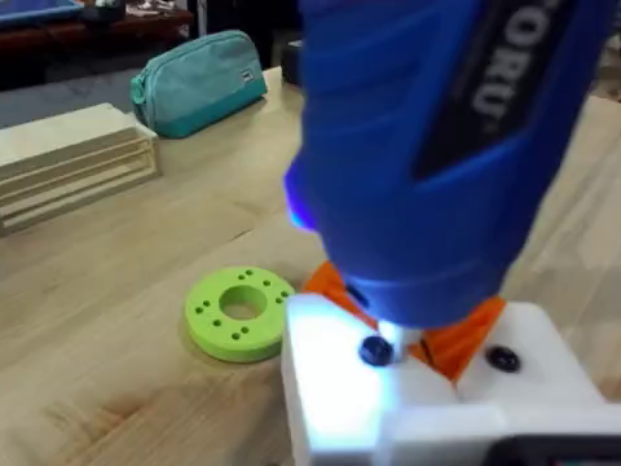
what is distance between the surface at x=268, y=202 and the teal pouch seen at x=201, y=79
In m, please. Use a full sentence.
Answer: The real-world distance between the surface at x=268, y=202 and the teal pouch seen at x=201, y=79 is approximately 0.229 metres.
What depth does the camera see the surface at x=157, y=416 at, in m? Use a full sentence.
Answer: In camera coordinates, the surface at x=157, y=416 has a depth of 0.302 metres.
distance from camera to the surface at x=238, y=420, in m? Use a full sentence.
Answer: From where the picture was taken, the surface at x=238, y=420 is about 0.306 metres away.
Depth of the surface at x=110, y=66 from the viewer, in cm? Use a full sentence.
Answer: The camera sees the surface at x=110, y=66 at a depth of 143.9 centimetres.
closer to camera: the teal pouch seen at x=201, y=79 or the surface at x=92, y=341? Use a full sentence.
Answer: The nearer to the camera, of the teal pouch seen at x=201, y=79 and the surface at x=92, y=341, is the surface at x=92, y=341.
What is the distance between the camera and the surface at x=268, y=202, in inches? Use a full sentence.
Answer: The surface at x=268, y=202 lies at roughly 20.2 inches from the camera.
